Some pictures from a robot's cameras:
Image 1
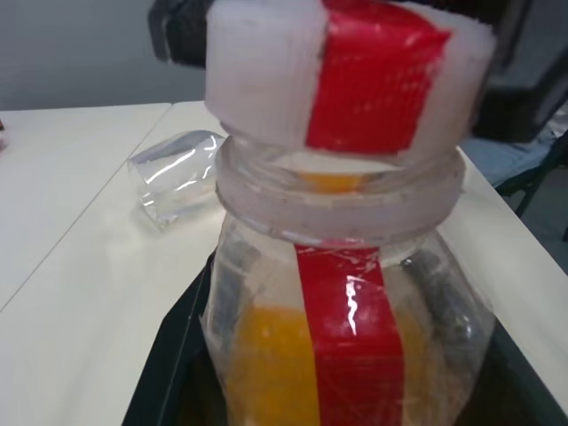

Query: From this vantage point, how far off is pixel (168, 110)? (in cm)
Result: 57.9
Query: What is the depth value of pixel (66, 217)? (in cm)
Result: 34.0
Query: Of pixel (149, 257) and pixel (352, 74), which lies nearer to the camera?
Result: pixel (352, 74)
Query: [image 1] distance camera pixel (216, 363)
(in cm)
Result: 6.5
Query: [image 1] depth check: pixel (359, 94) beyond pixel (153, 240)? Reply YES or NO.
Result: NO
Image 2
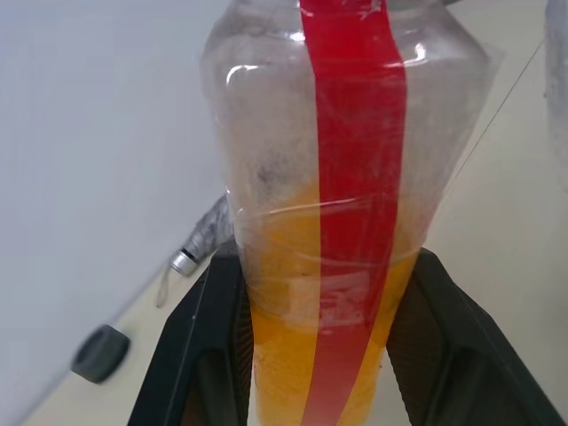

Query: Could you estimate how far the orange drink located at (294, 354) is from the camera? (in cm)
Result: 7.5
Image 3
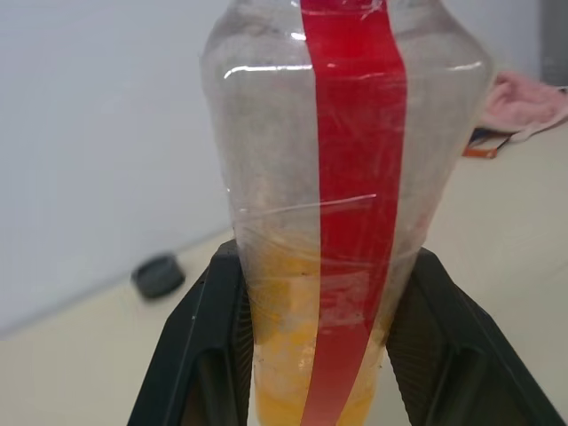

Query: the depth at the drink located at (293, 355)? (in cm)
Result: 7.6
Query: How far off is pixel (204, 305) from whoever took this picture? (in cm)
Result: 6.3
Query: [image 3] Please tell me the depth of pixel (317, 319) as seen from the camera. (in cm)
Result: 6.9
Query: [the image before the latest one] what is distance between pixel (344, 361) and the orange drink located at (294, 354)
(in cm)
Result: 1.1
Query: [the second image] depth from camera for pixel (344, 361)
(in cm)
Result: 7.6
